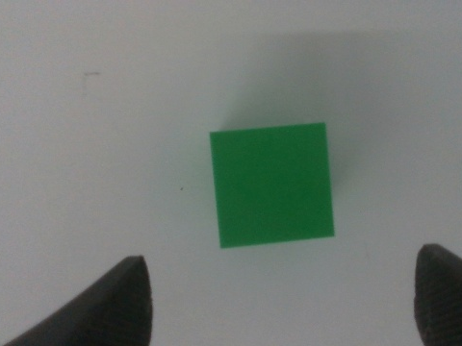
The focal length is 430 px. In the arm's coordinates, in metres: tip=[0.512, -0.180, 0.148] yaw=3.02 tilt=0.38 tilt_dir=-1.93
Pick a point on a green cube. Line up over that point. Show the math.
Green cube: at (270, 159)
Spot straight below the gripper: (272, 242)
Gap right in the image ~ 0.001 m
Gap up in the image ~ 0.034 m
Image right, in the arm's axes = (cos(yaw), sin(yaw)) = (cos(3.02), sin(3.02)) = (-0.993, 0.121)
Image up, in the arm's axes = (-sin(yaw), cos(yaw)) = (-0.121, -0.993)
Move = gap right * image right + gap up * image up = 0.001 * (-0.993, 0.121) + 0.034 * (-0.121, -0.993) = (-0.005, -0.034) m
Goal = tip + move = (0.512, -0.180) + (-0.005, -0.034) = (0.507, -0.214) m
Distance to move = sqrt((-0.005)**2 + (-0.034)**2) = 0.034 m
Lined up before the move (within 0.02 m)? 0.034 >= 0.02, so no
